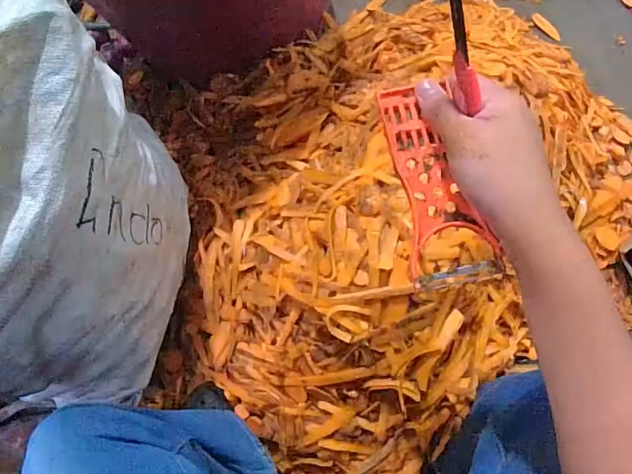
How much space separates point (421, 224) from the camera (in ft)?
0.91

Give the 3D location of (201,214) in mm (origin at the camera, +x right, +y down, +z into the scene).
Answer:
(-192, -42, 814)

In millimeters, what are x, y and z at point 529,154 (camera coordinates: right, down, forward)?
(109, -47, 241)

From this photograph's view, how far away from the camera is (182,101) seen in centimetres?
86.8

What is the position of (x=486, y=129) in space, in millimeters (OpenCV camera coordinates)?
(86, -59, 243)

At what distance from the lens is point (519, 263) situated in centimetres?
25.1

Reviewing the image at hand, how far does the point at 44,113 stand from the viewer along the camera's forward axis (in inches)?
14.31

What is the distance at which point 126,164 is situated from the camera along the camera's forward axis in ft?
1.68

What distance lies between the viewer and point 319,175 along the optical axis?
2.138 ft

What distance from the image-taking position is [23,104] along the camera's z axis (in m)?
0.35

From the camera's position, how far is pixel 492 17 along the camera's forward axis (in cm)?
80.7

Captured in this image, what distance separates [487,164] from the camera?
240 mm
